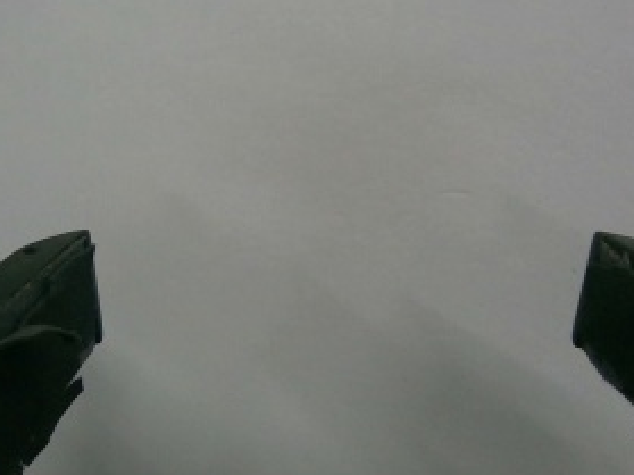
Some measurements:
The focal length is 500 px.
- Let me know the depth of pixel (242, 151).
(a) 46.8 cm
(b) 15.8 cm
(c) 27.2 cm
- (b)
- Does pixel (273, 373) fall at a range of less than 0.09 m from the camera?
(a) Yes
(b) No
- (b)
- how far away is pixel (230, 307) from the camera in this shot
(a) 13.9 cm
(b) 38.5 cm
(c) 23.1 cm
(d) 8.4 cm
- (a)
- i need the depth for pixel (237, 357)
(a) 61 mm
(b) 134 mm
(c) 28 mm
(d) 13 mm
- (b)
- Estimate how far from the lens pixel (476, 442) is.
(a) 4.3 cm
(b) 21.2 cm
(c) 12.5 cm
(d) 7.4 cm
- (c)
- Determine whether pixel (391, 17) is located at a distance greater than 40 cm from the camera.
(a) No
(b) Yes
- (a)
